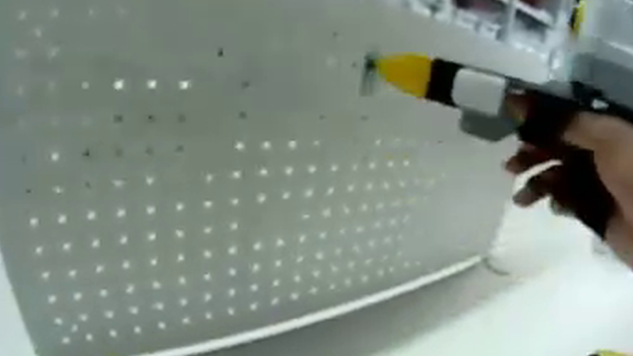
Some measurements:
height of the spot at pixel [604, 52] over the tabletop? Measured up from the tabletop, the spot at pixel [604, 52] is at 36.1 cm.
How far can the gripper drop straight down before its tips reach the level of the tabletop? The fingertips are 24.6 cm off the tabletop.
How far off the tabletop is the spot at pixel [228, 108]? Relative to the tabletop, the height of the spot at pixel [228, 108] is 26.5 cm.
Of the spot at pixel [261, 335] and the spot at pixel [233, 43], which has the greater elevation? The one that's higher is the spot at pixel [233, 43].
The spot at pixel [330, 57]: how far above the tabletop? Relative to the tabletop, the height of the spot at pixel [330, 57] is 31.5 cm.
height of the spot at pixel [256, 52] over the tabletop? Measured up from the tabletop, the spot at pixel [256, 52] is at 31.2 cm.
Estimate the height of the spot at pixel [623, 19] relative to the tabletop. Measured up from the tabletop, the spot at pixel [623, 19] is at 38.2 cm.
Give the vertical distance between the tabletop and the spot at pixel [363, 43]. Measured up from the tabletop, the spot at pixel [363, 43] is at 33.2 cm.
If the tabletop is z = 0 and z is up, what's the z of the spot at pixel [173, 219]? The spot at pixel [173, 219] is 17.0 cm above the tabletop.
